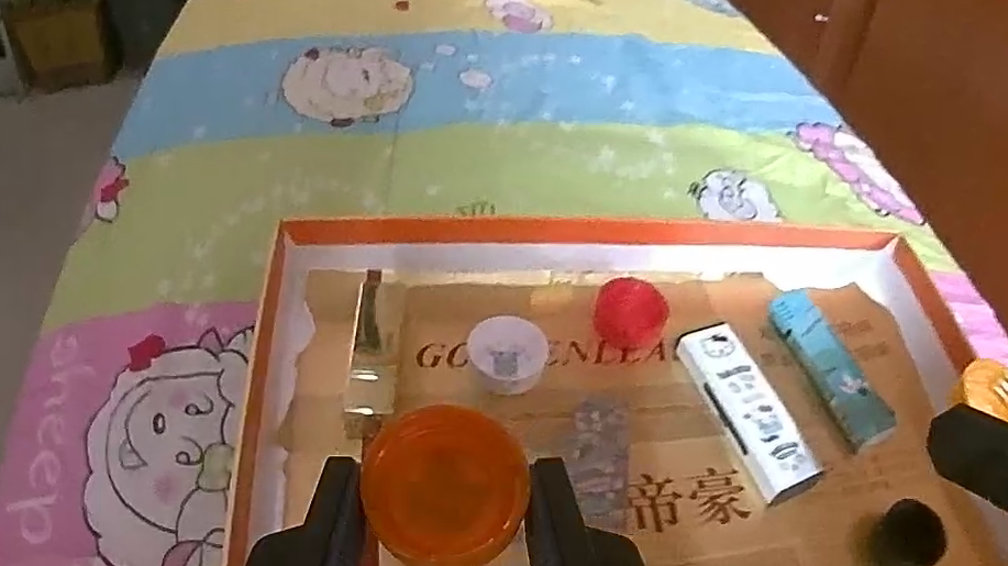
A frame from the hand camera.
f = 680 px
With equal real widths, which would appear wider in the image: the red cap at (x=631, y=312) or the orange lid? the orange lid
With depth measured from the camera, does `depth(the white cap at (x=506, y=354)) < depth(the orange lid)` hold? no
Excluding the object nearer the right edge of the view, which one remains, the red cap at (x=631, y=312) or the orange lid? the orange lid
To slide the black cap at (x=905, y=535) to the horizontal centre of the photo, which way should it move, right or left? left
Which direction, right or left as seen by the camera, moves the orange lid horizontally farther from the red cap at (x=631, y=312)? left
